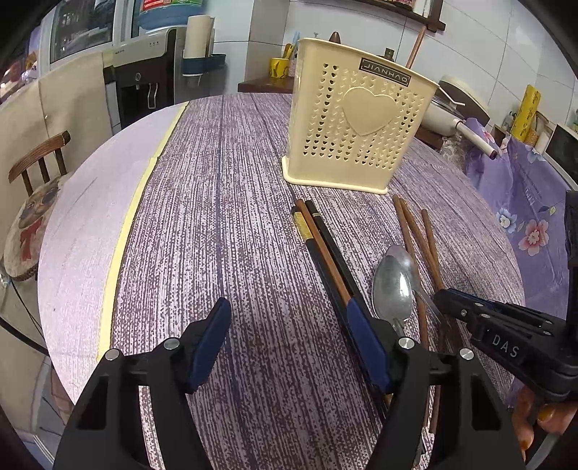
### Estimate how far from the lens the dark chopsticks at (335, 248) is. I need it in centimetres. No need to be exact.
18 centimetres

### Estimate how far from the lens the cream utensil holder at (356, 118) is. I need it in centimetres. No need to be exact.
18 centimetres

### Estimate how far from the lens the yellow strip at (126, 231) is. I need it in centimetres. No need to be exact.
16 centimetres

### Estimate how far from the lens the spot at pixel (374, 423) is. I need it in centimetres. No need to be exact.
10 centimetres

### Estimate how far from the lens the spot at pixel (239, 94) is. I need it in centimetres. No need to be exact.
49 centimetres

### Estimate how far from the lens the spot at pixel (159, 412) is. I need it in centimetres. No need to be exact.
4 centimetres

